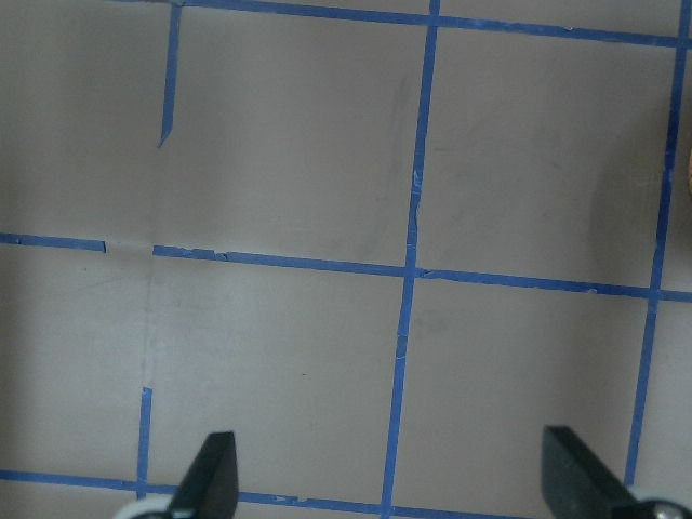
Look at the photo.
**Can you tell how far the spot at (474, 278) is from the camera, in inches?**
~19 inches

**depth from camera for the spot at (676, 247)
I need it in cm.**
~48 centimetres

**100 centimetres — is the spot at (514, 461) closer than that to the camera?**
yes

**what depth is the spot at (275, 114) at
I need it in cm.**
~48 centimetres

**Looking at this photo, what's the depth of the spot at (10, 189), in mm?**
~488 millimetres

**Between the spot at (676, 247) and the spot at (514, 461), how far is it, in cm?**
~26 centimetres

